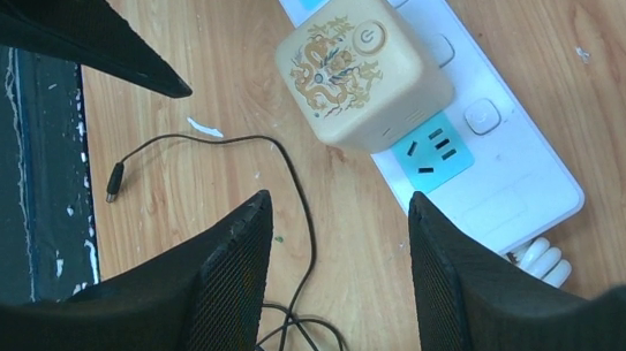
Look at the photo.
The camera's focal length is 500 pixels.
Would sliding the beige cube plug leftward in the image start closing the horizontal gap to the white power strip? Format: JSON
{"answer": "no"}
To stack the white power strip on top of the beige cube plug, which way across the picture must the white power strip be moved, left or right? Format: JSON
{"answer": "left"}
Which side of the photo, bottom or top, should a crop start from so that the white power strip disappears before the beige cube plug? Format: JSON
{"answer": "bottom"}
